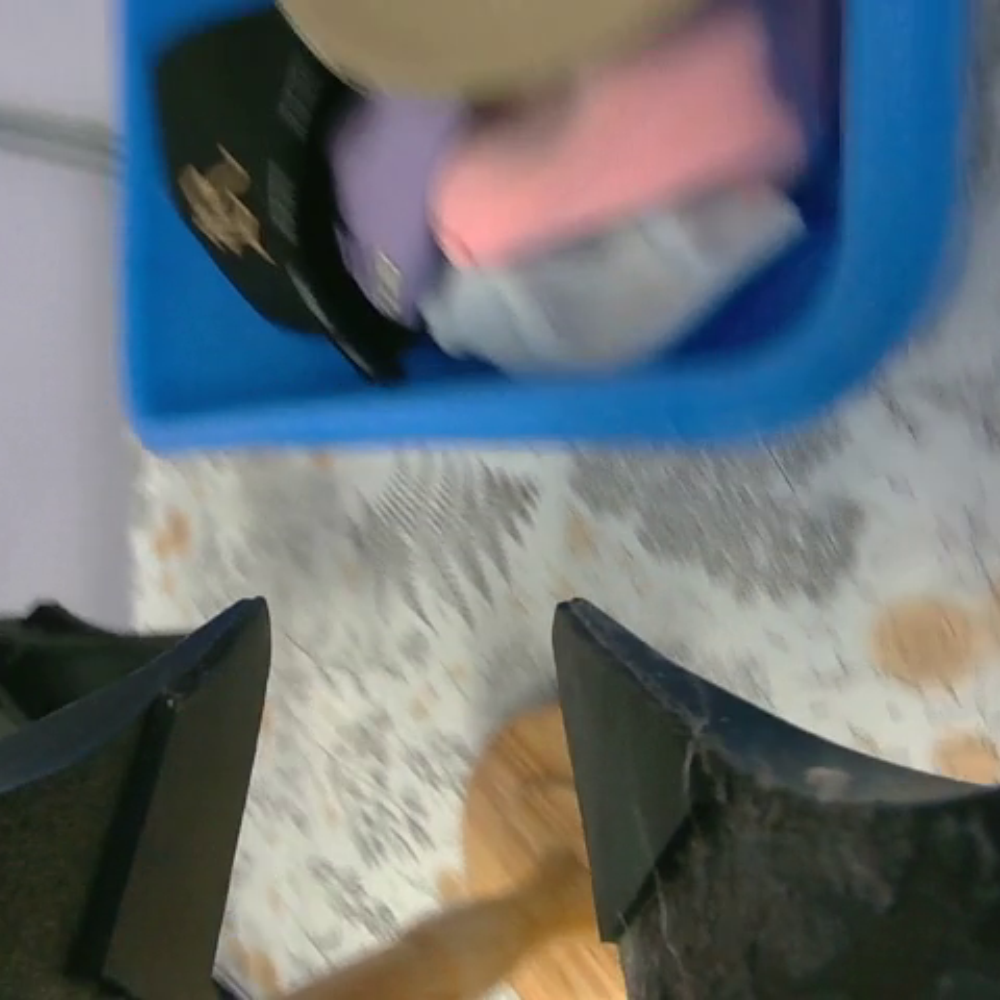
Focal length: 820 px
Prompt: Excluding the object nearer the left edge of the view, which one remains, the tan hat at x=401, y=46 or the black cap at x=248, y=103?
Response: the tan hat

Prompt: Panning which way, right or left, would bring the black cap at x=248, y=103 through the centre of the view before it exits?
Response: left

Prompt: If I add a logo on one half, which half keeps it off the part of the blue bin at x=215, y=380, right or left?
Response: right

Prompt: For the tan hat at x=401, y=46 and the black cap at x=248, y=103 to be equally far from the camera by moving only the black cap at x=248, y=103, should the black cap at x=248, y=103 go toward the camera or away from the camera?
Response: toward the camera

